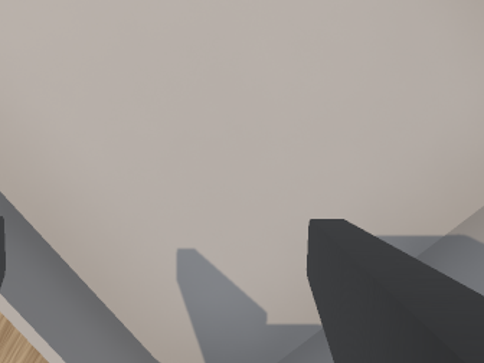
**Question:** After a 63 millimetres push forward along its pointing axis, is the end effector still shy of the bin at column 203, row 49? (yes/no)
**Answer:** yes

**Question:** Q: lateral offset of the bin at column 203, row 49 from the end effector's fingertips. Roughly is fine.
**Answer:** right: 0.02 metres

